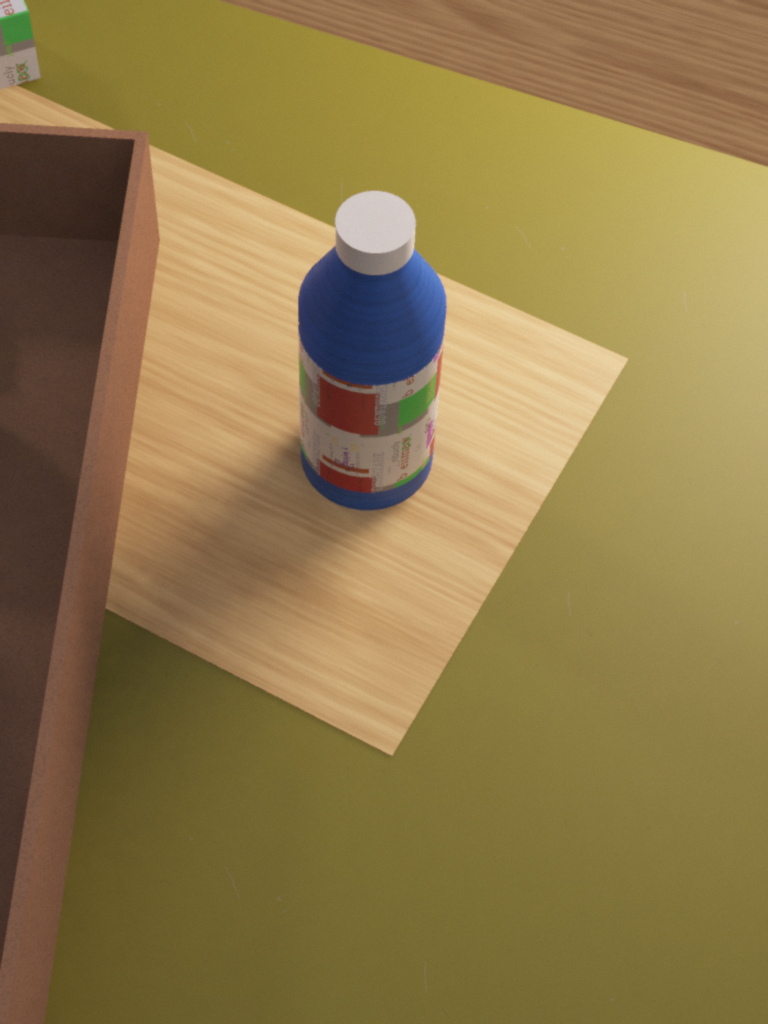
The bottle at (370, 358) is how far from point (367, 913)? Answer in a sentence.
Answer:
The distance from point (367, 913) to the bottle at (370, 358) is 215 mm.
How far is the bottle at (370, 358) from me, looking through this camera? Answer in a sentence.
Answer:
The image puts the bottle at (370, 358) at a depth of 738 mm.
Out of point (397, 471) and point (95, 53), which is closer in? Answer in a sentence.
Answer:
Of point (397, 471) and point (95, 53), the one in front from the camera's view is point (397, 471).
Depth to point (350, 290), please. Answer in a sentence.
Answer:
Point (350, 290) appears at a camera distance of 726 mm.
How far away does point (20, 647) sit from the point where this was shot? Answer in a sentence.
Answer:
Point (20, 647) lies at roughly 791 mm from the camera.
